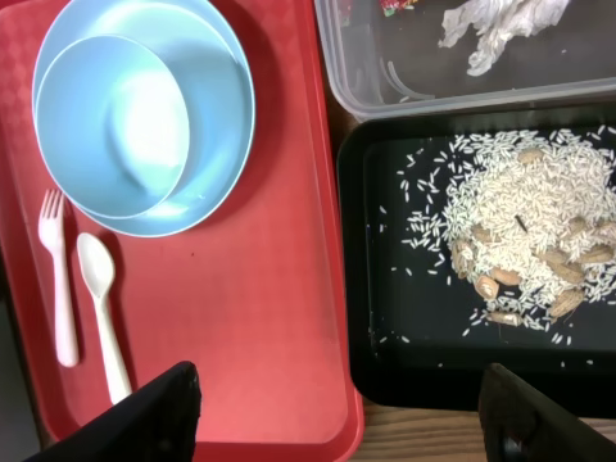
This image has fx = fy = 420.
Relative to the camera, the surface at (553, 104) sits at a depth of 0.233 meters.
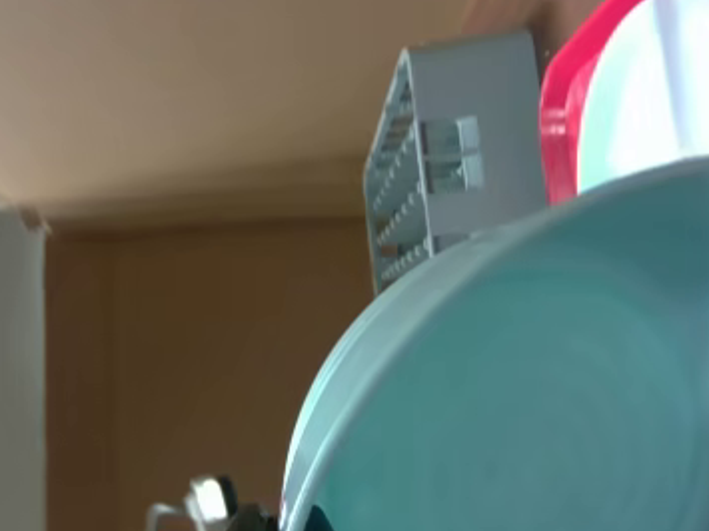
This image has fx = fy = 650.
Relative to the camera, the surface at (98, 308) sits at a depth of 1.170 meters.
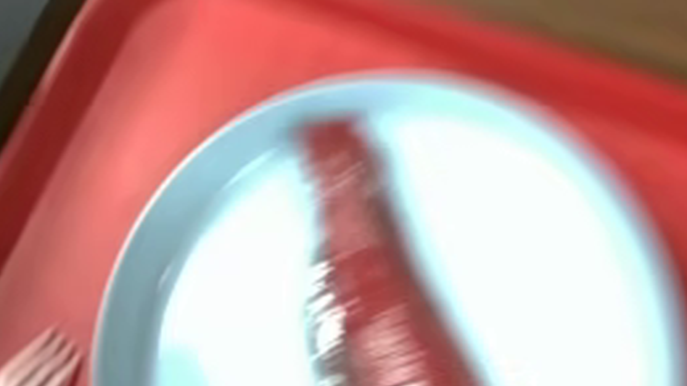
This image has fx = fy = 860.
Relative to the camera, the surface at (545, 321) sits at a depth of 0.267 meters.
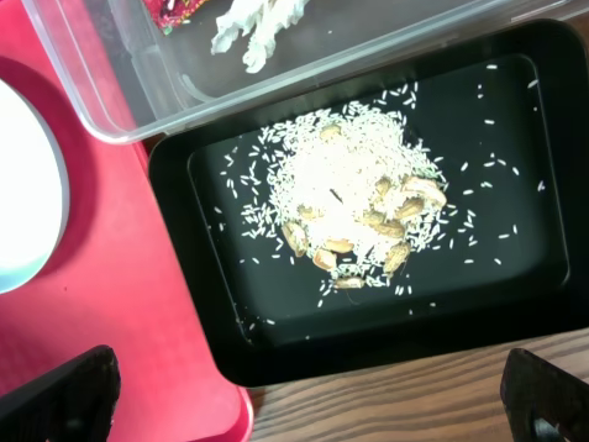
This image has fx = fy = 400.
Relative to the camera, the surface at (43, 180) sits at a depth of 0.319 meters.
